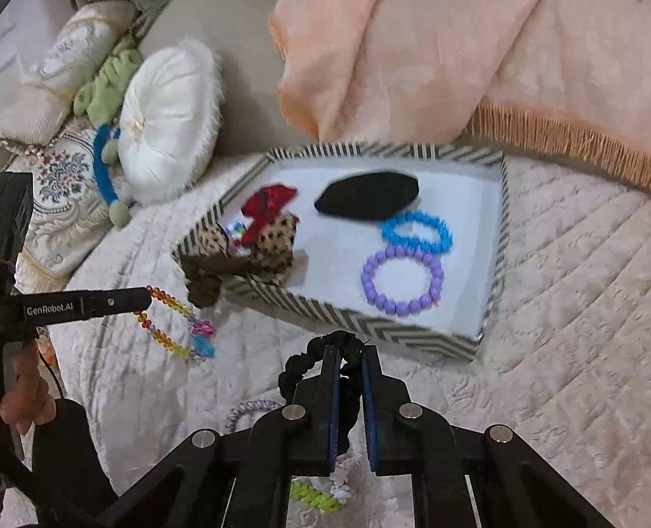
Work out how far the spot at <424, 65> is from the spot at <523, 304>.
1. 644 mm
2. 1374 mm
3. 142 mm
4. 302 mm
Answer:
4
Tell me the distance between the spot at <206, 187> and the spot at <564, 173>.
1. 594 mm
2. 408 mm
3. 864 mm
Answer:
1
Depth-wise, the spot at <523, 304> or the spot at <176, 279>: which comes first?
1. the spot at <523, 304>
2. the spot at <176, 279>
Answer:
1
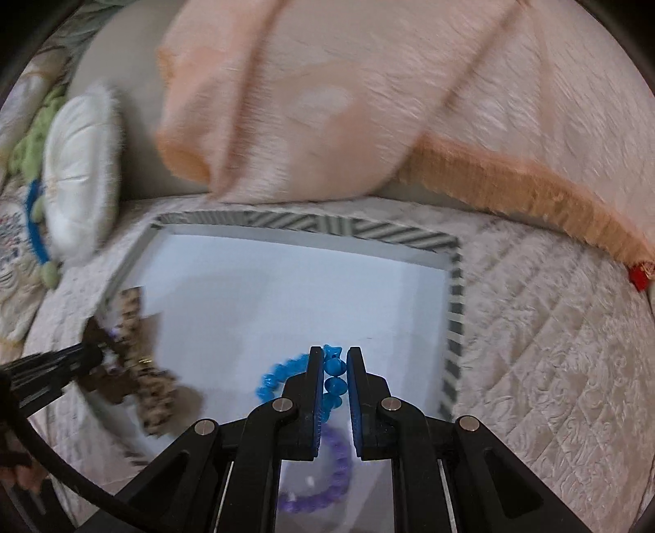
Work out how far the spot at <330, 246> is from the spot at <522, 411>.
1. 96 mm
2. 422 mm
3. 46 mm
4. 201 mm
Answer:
4
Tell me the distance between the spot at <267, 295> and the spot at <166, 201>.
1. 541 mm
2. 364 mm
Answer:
2
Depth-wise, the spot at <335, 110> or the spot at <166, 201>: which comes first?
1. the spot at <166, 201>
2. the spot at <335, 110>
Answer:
2
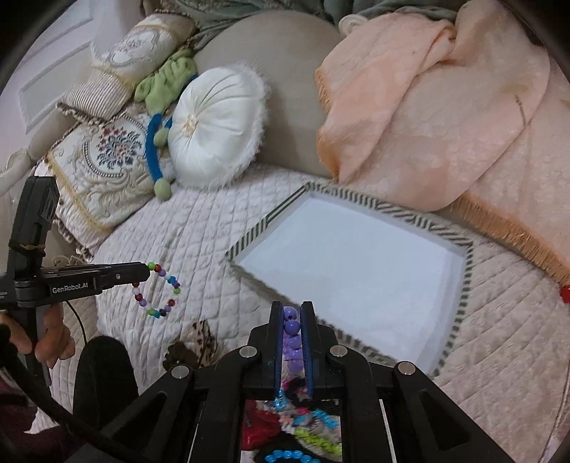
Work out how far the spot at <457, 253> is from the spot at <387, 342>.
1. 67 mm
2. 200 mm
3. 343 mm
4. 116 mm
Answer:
2
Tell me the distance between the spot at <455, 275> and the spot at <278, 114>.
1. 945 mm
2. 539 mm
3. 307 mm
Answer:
2
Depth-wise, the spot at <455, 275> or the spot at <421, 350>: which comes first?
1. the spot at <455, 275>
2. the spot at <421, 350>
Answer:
2
